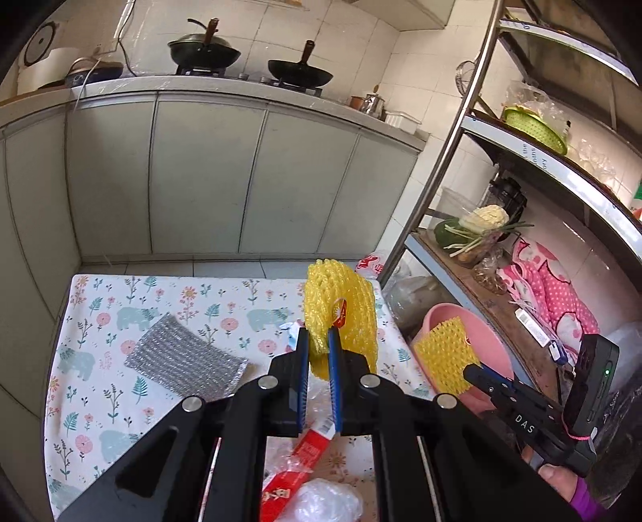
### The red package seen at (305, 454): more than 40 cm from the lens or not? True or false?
False.

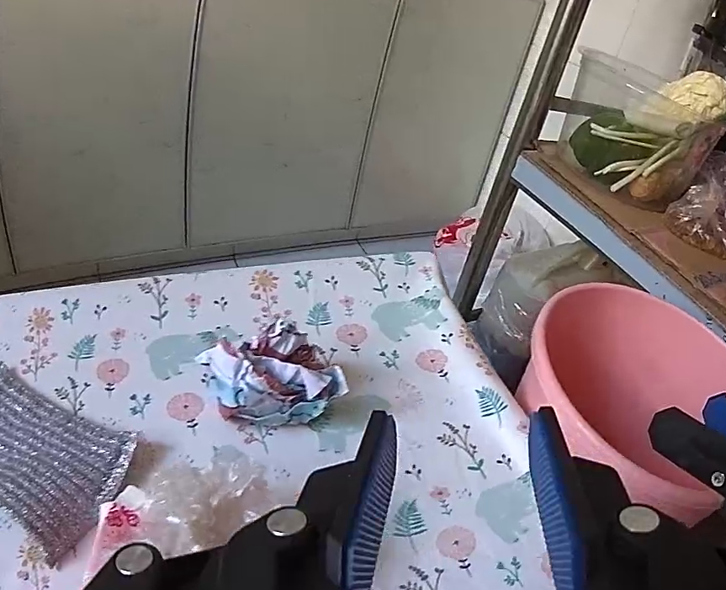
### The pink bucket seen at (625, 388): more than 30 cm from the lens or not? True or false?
True.

